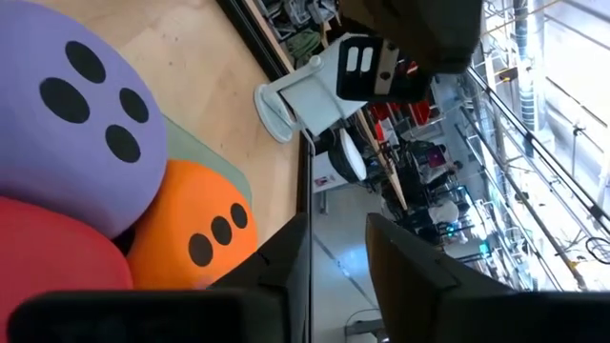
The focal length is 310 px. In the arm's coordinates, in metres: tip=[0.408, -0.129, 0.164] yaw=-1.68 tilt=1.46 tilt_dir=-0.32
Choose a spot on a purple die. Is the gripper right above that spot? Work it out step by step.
Purple die: pixel (77, 113)
Going straight down, the gripper lands at: (45, 336)
Offset right in the picture ≈ -0.073 m (measured parallel to the ground, though from here the point appears right of the landing spot)
Offset up in the picture ≈ 0.024 m
Picture right, in the arm's axes = (cos(yaw), sin(yaw)) = (cos(-1.68), sin(-1.68)) = (-0.109, -0.994)
Picture up, in the arm's axes = (-sin(yaw), cos(yaw)) = (0.994, -0.109)
Move = offset right × picture right + offset up × picture up = -0.073 × (-0.109, -0.994) + 0.024 × (0.994, -0.109) = (0.032, 0.070) m
Goal = tip + move = (0.408, -0.129) + (0.032, 0.070) = (0.440, -0.059) m
Distance to move = √(0.032² + 0.070²) = 0.077 m
Lined up (within 0.02 m)? 0.077 ≥ 0.02, so no
